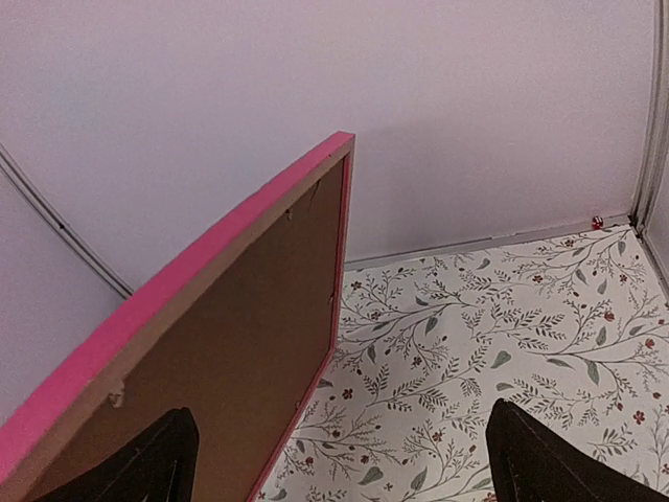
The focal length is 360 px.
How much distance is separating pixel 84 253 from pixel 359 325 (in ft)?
2.306

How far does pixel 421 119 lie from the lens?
17.62 inches

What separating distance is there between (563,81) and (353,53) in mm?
279

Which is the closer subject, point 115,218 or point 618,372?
point 618,372

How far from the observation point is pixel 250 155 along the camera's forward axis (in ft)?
1.706

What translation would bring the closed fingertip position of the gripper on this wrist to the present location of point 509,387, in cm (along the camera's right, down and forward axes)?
(22.0, 12.4, 30.2)

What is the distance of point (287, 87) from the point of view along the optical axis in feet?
1.426

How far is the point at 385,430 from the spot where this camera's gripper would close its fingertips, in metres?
0.379

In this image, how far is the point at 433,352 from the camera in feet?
1.544

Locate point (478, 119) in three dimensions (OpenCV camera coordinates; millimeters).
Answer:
(191, -174, 433)

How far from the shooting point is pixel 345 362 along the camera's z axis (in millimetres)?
512

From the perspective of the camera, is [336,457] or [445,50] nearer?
[445,50]

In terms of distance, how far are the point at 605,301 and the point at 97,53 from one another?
0.835 m

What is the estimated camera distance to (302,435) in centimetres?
45.2

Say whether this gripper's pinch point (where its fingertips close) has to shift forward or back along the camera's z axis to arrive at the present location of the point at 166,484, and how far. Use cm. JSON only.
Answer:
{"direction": "back", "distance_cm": 1.7}

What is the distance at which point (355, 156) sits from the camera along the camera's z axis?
0.501m

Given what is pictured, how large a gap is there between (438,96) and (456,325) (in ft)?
1.037

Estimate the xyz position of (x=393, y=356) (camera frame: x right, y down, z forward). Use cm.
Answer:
(8.2, 15.3, 49.0)

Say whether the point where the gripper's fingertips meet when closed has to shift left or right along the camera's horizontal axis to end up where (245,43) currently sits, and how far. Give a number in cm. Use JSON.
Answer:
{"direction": "left", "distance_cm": 11.8}

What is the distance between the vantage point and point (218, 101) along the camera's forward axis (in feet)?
1.504

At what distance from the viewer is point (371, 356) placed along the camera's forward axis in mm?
505

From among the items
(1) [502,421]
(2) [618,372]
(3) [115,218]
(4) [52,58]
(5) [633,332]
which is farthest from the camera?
(3) [115,218]

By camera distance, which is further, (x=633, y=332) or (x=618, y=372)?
(x=633, y=332)

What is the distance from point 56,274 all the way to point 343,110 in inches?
29.66

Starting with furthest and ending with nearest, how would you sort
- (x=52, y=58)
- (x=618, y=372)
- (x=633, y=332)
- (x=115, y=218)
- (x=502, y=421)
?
(x=115, y=218), (x=52, y=58), (x=633, y=332), (x=618, y=372), (x=502, y=421)

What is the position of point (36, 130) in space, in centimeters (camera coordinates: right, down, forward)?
(-59.3, -23.5, 50.2)

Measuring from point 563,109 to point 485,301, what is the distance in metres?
0.300
